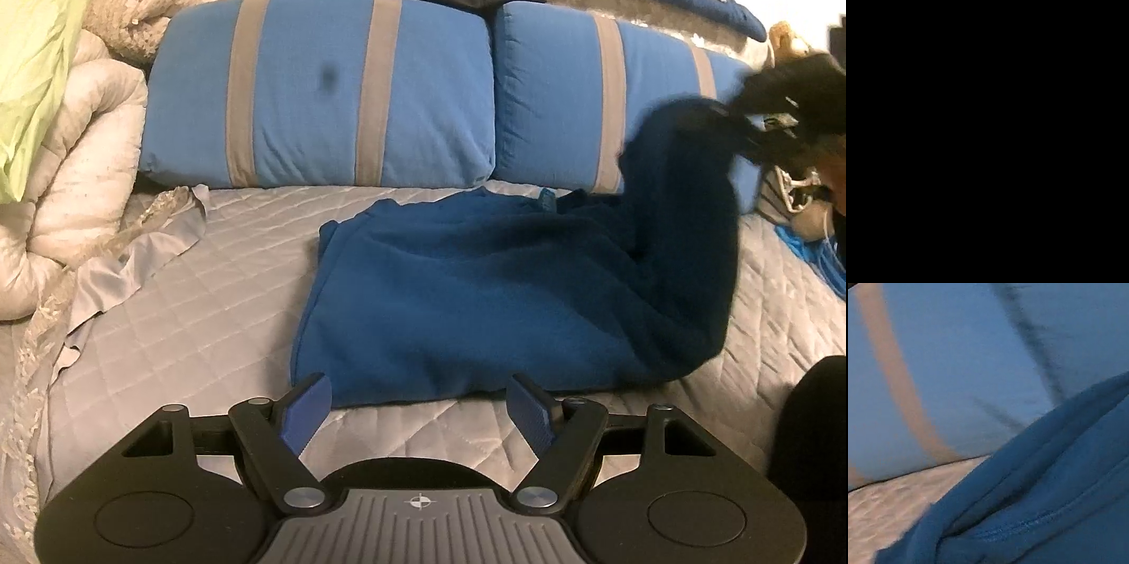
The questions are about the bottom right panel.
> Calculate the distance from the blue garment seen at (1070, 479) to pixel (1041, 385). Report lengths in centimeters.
Approx. 35.6 cm.
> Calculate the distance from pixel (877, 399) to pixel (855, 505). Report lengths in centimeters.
Approx. 24.4 cm.
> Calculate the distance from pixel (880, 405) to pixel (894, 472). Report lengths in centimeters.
Approx. 12.9 cm.
